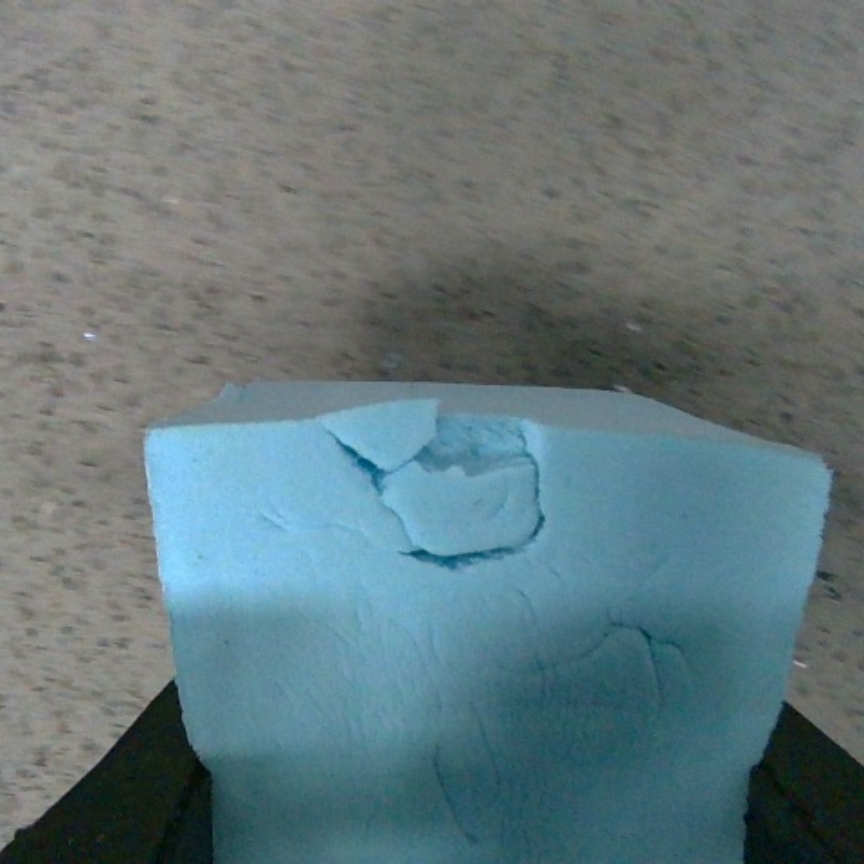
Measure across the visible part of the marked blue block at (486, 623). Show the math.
Physical span ≈ 5.9 cm
Edges: (171, 623), (800, 623)
Span in pixels = 800 - 171 = 629 px
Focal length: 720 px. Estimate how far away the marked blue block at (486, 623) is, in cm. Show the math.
Distance = focal length * physical span / span in pixels = 720 * 5.9 / 629 = 6.8 cm
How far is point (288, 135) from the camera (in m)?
0.16
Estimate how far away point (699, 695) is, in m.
0.07
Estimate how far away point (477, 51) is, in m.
0.15
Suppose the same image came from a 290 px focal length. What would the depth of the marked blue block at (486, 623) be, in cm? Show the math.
Distance = focal length * physical span / span in pixels = 290 * 5.9 / 629 = 2.7 cm
